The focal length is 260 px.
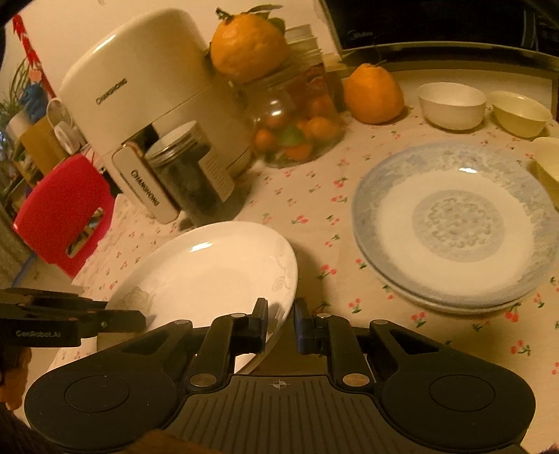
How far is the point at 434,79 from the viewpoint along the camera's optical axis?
0.338 metres

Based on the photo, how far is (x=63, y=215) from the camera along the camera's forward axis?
0.499 meters

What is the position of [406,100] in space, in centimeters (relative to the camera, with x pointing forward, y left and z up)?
(38.4, -23.0, 25.5)

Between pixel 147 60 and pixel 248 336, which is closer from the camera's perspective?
pixel 248 336

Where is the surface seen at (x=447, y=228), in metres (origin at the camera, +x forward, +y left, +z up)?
(0.178, -0.134, 0.010)

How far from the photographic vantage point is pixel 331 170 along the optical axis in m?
0.303

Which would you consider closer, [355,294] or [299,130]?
[355,294]

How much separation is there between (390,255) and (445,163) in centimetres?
12.5

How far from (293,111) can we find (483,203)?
0.858 ft

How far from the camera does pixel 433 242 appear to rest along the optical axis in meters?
0.176

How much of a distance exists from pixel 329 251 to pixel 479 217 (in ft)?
0.449

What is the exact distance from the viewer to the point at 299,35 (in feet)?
1.023

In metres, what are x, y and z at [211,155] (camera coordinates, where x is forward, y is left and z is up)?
(0.272, 0.076, 0.095)

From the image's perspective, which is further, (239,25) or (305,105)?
(305,105)

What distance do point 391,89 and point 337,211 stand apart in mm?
223

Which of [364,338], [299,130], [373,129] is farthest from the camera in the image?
[373,129]

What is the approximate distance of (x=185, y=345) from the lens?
3.04 inches

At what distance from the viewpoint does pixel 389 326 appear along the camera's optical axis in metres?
0.083

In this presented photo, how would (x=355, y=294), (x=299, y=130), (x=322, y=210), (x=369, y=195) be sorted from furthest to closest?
(x=299, y=130)
(x=322, y=210)
(x=369, y=195)
(x=355, y=294)

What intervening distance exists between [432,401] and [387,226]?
17.4 cm

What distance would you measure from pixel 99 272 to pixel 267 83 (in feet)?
1.276

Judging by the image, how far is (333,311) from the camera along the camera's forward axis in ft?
0.607

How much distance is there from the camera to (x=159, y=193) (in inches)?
11.20
